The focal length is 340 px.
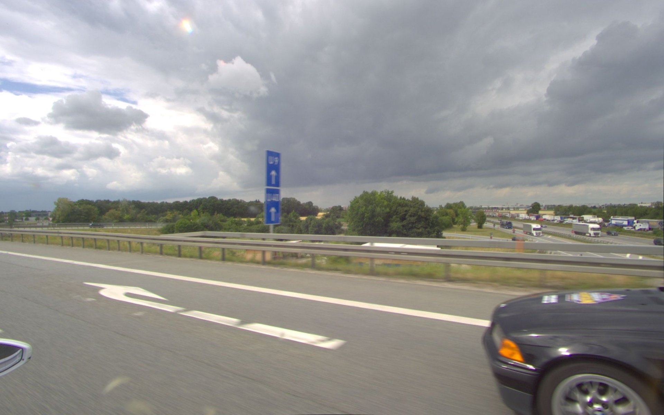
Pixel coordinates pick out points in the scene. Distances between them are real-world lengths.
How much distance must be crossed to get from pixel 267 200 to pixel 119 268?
4.81 metres

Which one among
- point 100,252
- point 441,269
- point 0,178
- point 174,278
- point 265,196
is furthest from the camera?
point 0,178

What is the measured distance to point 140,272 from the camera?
8.99 meters

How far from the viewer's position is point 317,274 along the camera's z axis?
342 inches

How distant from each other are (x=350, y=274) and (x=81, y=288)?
19.8ft

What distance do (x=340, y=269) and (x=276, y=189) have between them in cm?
384

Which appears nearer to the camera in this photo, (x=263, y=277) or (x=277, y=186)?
(x=263, y=277)

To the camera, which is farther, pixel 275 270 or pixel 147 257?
pixel 147 257

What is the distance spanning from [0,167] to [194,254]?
32.3m

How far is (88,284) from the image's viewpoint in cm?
741

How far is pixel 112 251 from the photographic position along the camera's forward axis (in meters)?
14.7

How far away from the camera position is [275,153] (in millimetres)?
12185

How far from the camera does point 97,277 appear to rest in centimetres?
831

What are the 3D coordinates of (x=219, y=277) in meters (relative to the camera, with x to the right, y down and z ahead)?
(-2.74, 1.49, 8.23)

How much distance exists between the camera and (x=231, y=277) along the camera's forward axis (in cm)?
838

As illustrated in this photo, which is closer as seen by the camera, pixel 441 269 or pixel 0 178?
pixel 441 269

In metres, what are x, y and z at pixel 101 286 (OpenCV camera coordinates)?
(-4.93, 1.50, 7.24)

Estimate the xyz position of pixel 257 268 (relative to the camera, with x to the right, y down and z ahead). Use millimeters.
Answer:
(-2146, 1514, 9734)

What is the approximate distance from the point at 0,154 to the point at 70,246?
2514cm

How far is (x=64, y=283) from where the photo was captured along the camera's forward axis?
24.8 ft

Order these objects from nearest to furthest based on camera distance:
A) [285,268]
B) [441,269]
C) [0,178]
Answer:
[441,269]
[285,268]
[0,178]

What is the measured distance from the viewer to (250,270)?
9.33 meters

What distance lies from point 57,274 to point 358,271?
312 inches
